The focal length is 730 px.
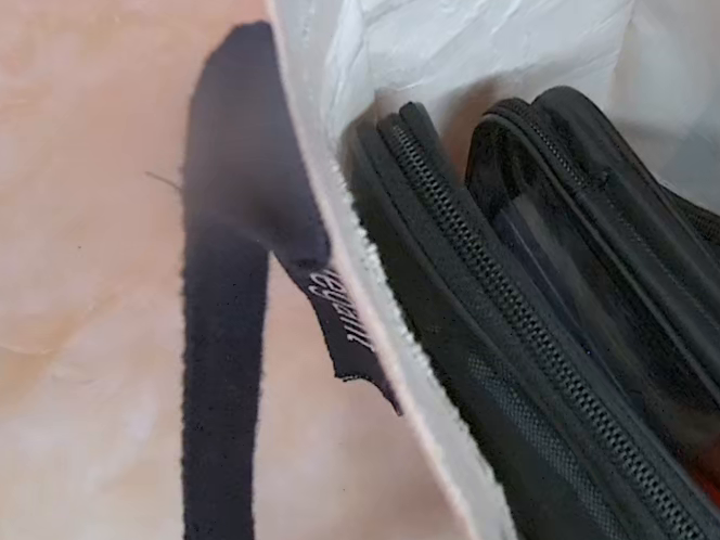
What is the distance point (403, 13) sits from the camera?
15.9 cm

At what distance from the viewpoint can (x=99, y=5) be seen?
0.43m

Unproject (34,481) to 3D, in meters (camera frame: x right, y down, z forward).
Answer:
(-0.130, 0.079, 0.342)

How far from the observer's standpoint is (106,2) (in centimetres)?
42.7

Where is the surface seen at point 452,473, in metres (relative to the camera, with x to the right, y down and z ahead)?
(0.012, 0.023, 0.091)

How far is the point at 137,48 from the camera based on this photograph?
1.360ft

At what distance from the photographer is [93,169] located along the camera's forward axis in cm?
39.1

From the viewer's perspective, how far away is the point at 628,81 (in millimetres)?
214

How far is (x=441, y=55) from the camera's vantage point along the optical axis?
0.578 ft

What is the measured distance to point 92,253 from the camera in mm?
376

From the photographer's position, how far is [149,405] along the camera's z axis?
34.8 centimetres

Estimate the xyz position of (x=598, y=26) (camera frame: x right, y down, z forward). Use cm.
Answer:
(6.9, -6.6, 19.7)

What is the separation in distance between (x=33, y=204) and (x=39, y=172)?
0.63 inches
